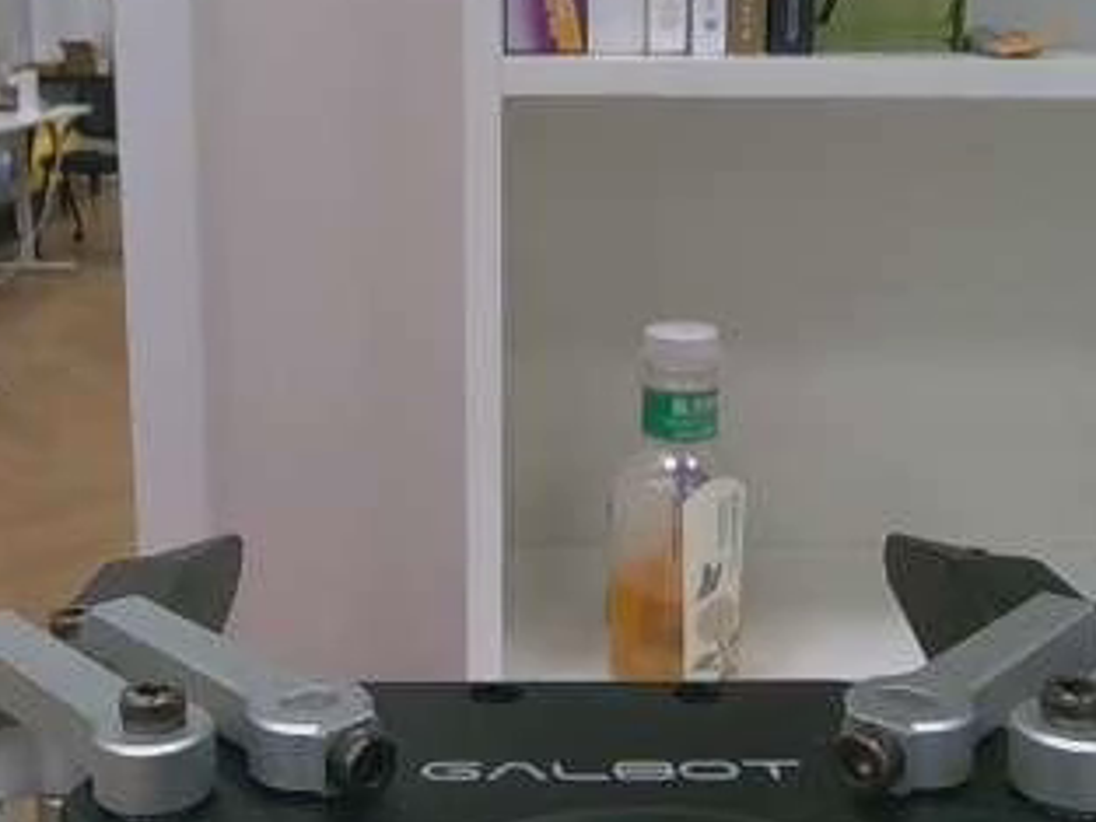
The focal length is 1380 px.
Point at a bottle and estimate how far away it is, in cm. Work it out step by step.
Pixel: (674, 508)
Endpoints: (610, 500), (743, 504)
Apparent span = √((743 - 610)² + (504 - 500)²) = 133 px
True span ≈ 7.0 cm
Depth = focal length × true span / apparent span = 1380 × 7.0 / 133 = 72.6 cm
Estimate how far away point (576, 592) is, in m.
0.883
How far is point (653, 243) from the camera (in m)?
0.925
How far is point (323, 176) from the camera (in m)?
0.932
